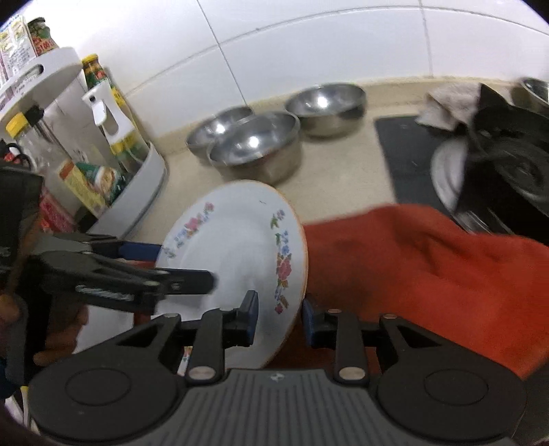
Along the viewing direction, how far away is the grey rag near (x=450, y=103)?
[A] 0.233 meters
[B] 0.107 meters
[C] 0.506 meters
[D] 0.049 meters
A

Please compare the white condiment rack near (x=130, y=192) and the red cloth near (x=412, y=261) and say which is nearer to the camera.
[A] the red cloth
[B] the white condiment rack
A

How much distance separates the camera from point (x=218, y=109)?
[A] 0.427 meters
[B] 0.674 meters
A

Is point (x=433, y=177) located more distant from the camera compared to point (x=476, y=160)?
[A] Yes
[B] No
A

